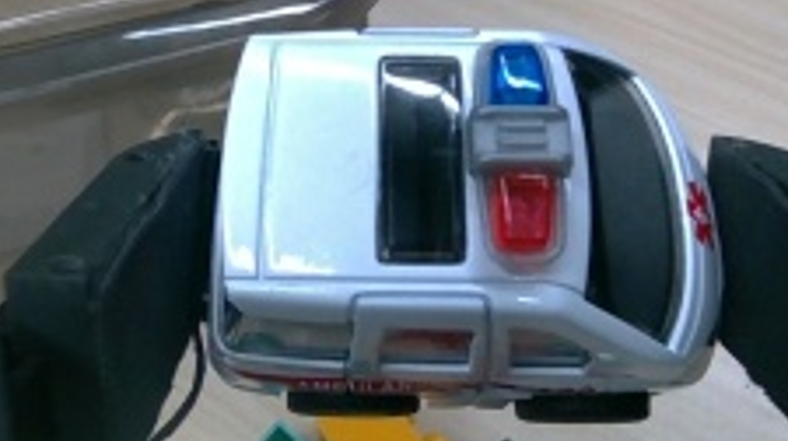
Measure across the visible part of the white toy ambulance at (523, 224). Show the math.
Physical size: about 5.1 cm
Opposite edges: (217, 215), (711, 231)
Size in the image = sqrt((711 - 217)^2 + (231 - 215)^2) = 494 px
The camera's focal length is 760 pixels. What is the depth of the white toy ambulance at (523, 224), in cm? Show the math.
Depth = focal length * physical size / size in the image = 760 * 5.1 / 494 = 7.8 cm
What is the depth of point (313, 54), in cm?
8.8
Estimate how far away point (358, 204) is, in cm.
7.8
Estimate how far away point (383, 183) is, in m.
0.079
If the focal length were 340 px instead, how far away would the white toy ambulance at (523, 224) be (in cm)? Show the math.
Depth = focal length * physical size / size in the image = 340 * 5.1 / 494 = 3.5 cm
